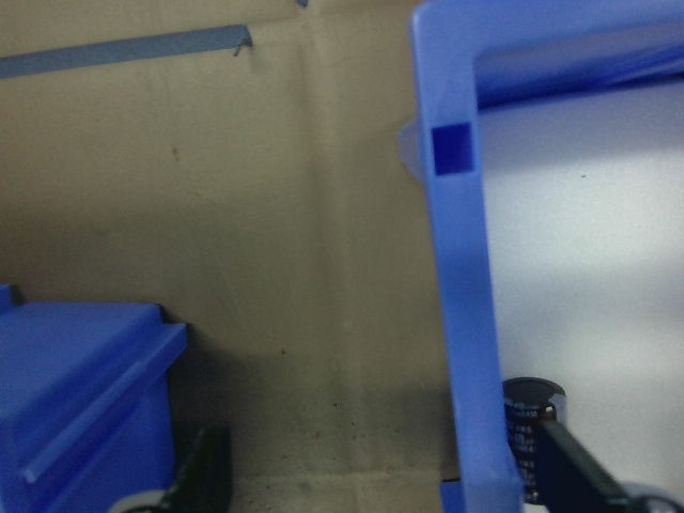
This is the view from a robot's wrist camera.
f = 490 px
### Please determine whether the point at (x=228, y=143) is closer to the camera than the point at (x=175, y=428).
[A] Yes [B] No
A

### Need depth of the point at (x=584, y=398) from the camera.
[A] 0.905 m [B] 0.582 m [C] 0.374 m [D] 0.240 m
D

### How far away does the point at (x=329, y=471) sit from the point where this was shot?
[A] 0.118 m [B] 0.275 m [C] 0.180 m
B

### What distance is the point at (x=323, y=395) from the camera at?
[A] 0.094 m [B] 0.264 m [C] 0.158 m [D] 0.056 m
B

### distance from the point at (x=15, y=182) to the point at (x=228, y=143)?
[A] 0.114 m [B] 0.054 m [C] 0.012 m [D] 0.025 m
A

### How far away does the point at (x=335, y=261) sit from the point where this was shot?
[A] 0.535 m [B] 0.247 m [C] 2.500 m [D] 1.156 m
B

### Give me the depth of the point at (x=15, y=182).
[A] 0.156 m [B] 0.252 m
B

